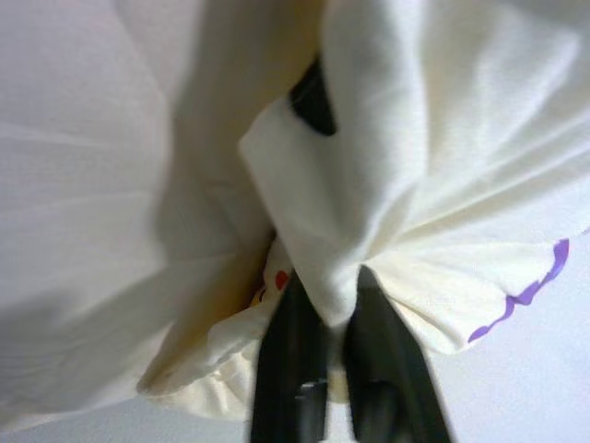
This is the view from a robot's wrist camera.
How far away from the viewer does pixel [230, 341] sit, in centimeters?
I'd say 11.0 cm.

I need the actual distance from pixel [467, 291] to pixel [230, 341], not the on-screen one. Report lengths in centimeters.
The distance is about 8.7 cm.

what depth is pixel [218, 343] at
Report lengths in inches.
Estimated at 4.4 in.

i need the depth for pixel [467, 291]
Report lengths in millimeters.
It's about 138 mm away.

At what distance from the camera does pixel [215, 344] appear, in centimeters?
Approximately 11.4 cm.

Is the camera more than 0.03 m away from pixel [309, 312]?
yes

